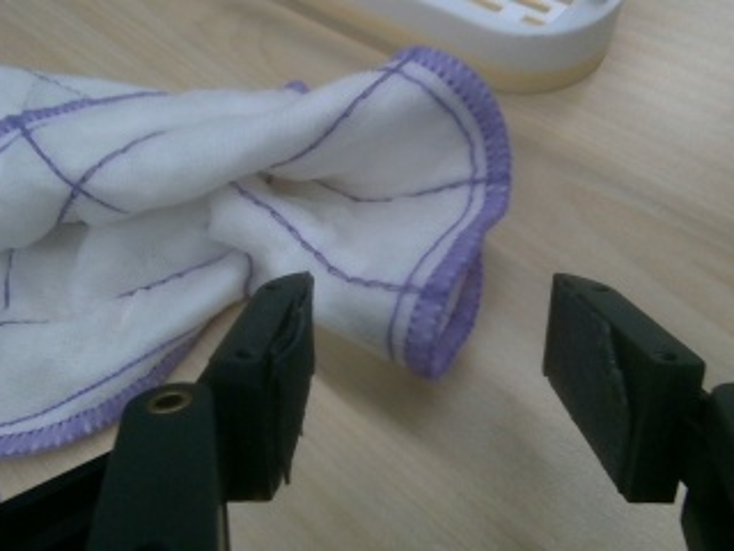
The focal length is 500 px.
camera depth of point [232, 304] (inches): 6.2
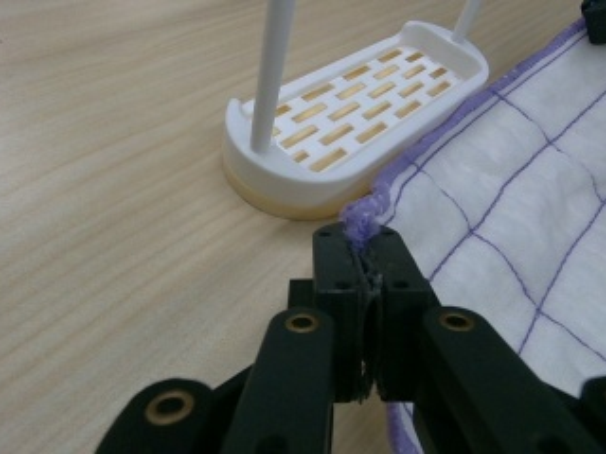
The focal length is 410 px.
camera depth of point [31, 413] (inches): 4.7
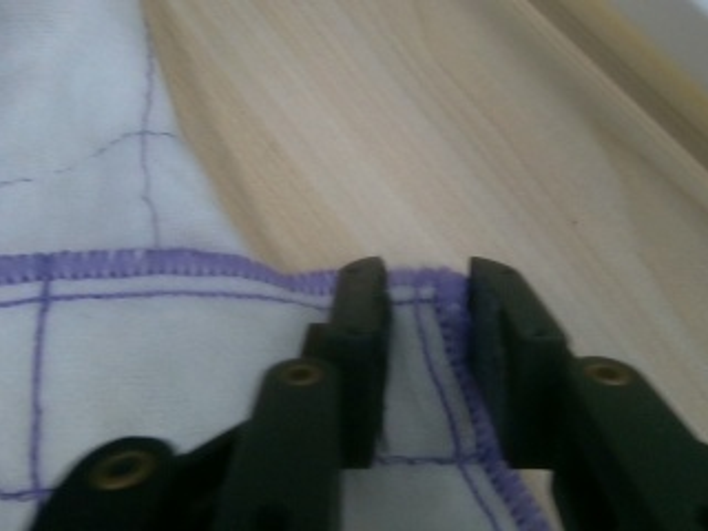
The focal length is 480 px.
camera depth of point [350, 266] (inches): 3.6
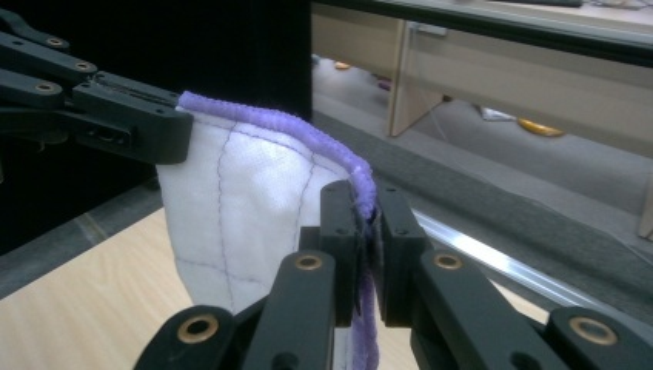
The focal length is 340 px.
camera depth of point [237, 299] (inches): 6.8
